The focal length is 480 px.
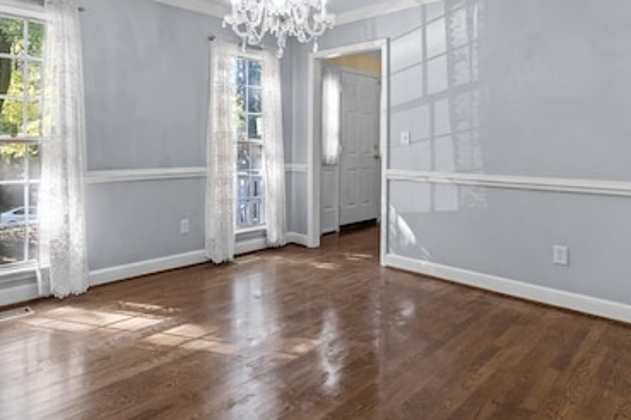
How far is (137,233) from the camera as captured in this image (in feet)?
13.7

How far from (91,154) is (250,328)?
6.31ft

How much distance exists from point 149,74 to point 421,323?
2.98 metres

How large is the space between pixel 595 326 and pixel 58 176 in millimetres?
3901

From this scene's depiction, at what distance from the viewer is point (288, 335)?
3118mm

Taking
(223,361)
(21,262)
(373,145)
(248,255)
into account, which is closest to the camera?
(223,361)

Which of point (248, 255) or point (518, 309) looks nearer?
point (518, 309)

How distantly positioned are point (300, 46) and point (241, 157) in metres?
1.46

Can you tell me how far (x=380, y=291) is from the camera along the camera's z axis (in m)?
4.11

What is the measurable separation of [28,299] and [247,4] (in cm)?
271

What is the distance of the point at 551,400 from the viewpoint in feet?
8.31

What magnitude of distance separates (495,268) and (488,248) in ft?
0.55

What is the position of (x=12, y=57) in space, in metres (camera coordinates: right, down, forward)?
(-2.25, -1.13, 3.23)

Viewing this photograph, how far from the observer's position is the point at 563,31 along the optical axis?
3666 millimetres

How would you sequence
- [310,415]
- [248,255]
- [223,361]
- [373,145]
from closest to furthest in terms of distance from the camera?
[310,415] → [223,361] → [248,255] → [373,145]

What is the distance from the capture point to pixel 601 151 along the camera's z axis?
3618mm

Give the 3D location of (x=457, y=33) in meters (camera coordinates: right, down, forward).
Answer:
(1.22, -1.55, 4.19)

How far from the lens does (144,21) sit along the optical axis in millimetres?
3959

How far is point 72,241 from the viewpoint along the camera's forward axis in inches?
141

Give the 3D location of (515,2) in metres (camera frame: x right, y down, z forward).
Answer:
(1.57, -1.66, 3.84)

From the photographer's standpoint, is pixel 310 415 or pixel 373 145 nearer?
pixel 310 415

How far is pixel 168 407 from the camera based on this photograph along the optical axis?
7.33 feet

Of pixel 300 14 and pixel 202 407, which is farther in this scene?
pixel 300 14
